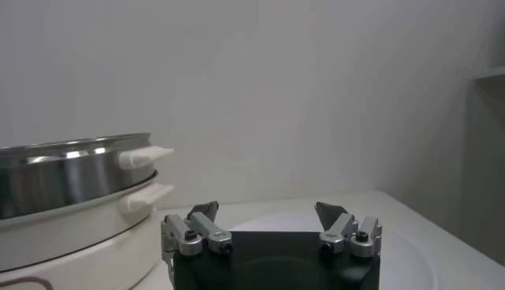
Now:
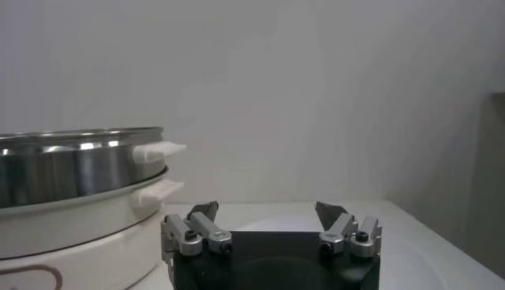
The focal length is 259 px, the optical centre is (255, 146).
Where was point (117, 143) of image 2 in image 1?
[103, 149]
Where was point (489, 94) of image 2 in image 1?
[472, 81]
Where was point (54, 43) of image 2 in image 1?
[38, 55]
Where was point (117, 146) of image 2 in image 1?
[103, 153]
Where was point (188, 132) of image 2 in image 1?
[178, 136]
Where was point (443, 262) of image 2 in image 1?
[433, 248]
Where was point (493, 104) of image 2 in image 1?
[476, 90]
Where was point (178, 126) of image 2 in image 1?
[169, 131]
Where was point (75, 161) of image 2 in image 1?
[61, 171]
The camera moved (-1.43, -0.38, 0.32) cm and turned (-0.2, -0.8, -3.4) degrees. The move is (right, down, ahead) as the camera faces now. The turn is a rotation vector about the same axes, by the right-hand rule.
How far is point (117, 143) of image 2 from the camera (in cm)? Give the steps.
Match in image 1: (103, 149)
Lens distortion: small
With the camera's turn undone = (103, 149) rotated by (0.2, 0.8, 3.4) degrees = (108, 139)
Disparity in x = 108 - 117 = -9 px, too small to triangulate
Depth by eye ≈ 32.5 cm
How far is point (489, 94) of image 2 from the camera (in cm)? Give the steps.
Match in image 1: (472, 81)
Lens distortion: small
With the camera's turn undone = (472, 81) rotated by (0.2, 0.8, 3.4) degrees = (482, 93)
Disparity in x = 482 - 489 = -7 px, too small to triangulate
Depth by eye ≈ 62.8 cm
